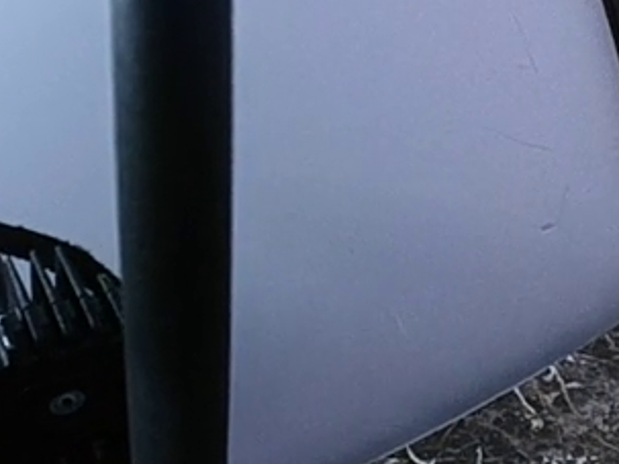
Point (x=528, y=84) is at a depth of 63 cm.
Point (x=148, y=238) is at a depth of 6 cm.
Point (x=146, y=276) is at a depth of 6 cm.
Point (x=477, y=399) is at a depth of 72 cm.
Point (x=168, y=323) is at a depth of 6 cm.
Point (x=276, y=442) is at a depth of 67 cm.
